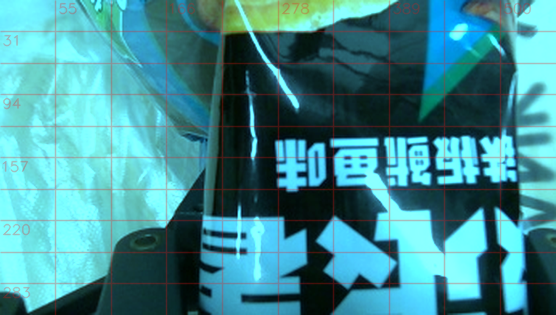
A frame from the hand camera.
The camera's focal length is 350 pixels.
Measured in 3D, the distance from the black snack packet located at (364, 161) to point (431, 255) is 2.0 centimeters.
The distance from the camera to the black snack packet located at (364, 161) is 6.0 centimeters.
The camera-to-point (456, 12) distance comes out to 6.0 centimeters.
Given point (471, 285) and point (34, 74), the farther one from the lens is point (34, 74).
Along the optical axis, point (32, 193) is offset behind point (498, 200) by 10.6 centimeters.
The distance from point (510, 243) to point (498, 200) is 0.8 centimeters.
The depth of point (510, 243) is 5.9 centimeters.
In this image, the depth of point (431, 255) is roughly 5.9 centimeters.
